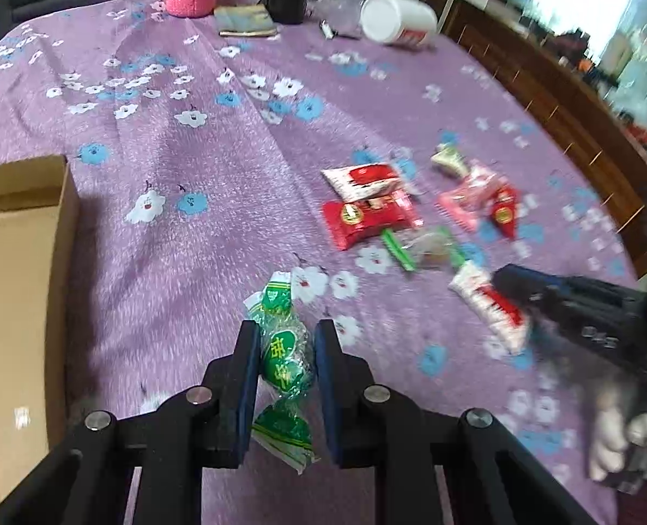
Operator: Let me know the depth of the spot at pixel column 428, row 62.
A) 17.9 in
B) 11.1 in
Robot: A
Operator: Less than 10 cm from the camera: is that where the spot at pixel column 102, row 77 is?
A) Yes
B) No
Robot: B
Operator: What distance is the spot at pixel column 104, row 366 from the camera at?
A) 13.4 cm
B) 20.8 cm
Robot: A
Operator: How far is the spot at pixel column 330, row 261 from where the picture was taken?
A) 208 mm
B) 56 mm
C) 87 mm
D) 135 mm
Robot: A
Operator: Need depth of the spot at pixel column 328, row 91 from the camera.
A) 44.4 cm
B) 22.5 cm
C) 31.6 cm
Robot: C
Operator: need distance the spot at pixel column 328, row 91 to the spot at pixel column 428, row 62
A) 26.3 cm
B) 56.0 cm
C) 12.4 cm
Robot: A
